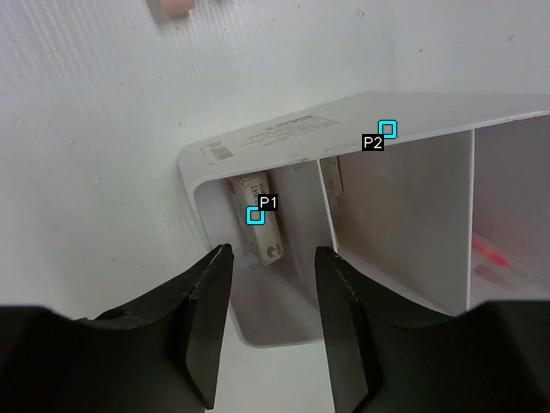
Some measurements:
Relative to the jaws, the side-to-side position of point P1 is 1 centimetre left.
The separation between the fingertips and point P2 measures 7 centimetres.
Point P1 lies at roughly 19 centimetres from the camera.
